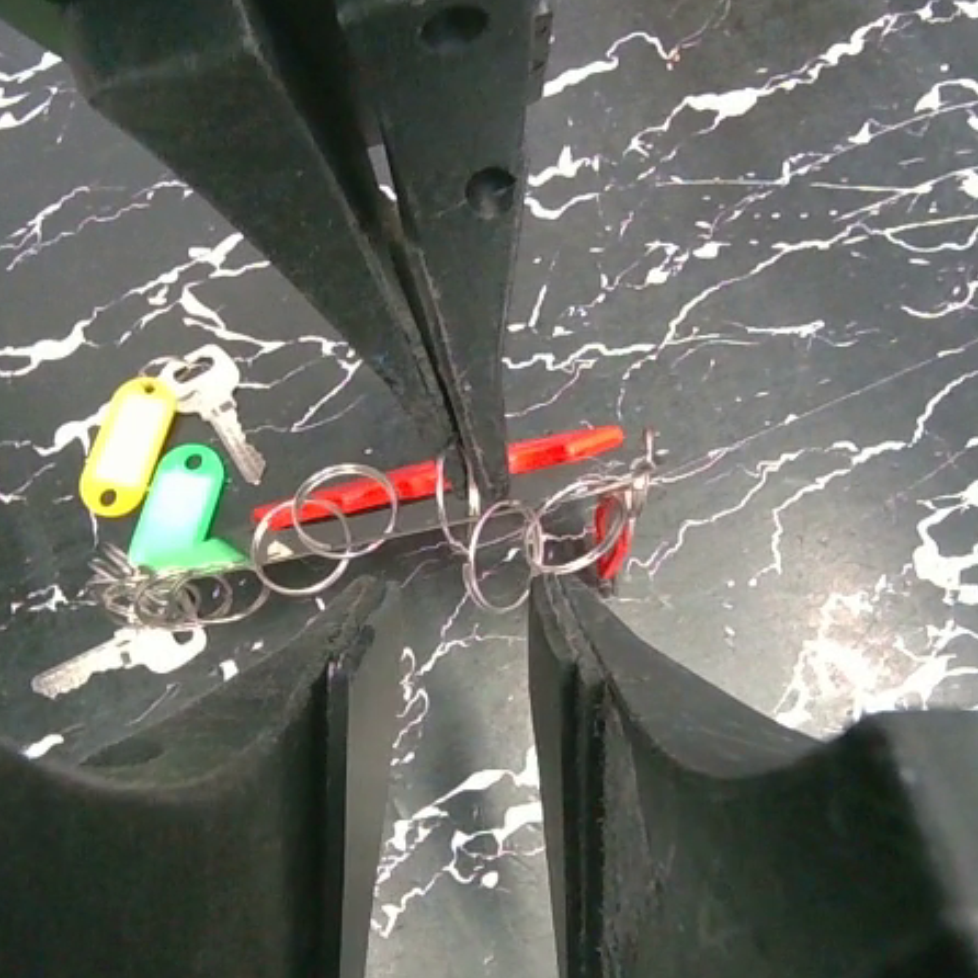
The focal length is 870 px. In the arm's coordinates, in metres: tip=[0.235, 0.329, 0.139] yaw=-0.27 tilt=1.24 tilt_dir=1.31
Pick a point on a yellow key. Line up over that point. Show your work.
Yellow key: pixel (123, 457)
Spot straight below the gripper: (452, 678)
Gap right in the picture ≈ -0.106 m
Gap up in the picture ≈ 0.069 m
Picture right, in the arm's axes = (cos(yaw), sin(yaw)) = (cos(-0.27), sin(-0.27)) = (0.964, -0.267)
Picture up, in the arm's axes = (-sin(yaw), cos(yaw)) = (0.267, 0.964)
Move = gap right × picture right + gap up × picture up = -0.106 × (0.964, -0.267) + 0.069 × (0.267, 0.964) = (-0.084, 0.095) m
New position = tip + move = (0.235, 0.329) + (-0.084, 0.095) = (0.151, 0.424) m
Length of the move = √((-0.084)² + 0.095²) = 0.127 m
Lined up to begin with (within 0.02 m)? 0.127 ≥ 0.02, so no
